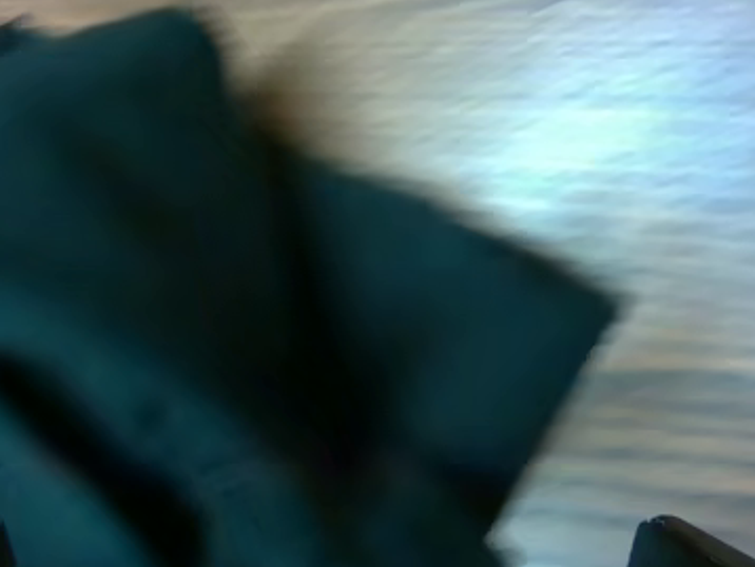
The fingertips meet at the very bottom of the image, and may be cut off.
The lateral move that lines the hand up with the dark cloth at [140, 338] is 3.2 centimeters left.
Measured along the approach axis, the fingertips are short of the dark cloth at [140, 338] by 3.6 centimeters.
